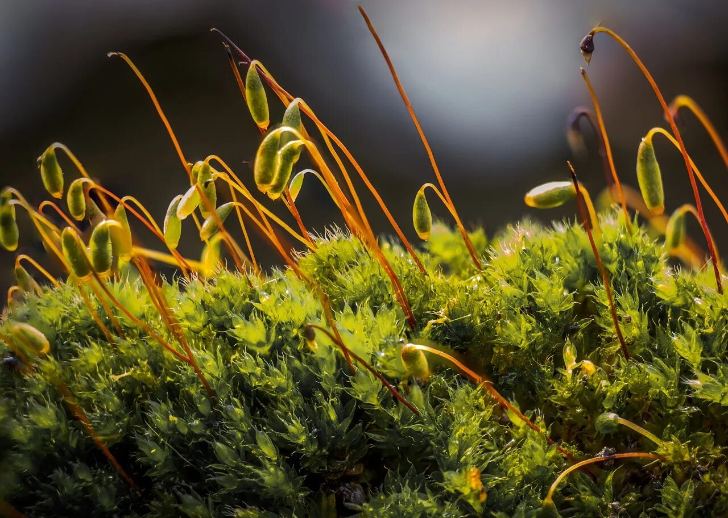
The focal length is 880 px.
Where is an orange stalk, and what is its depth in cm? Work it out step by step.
Pixel: (671, 120)
Opposite edges: (608, 28), (722, 292)
Span in pixels = sqrt((722 - 608)^2 + (292 - 28)^2) = 288 px
True span ≈ 1.2 cm
Depth = focal length * true span / span in pixels = 880 * 1.2 / 288 = 3.7 cm
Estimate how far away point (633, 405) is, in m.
0.04
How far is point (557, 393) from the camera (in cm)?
3.7
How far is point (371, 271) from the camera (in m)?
0.04
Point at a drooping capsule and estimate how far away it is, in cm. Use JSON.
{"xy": [650, 178], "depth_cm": 3.8}
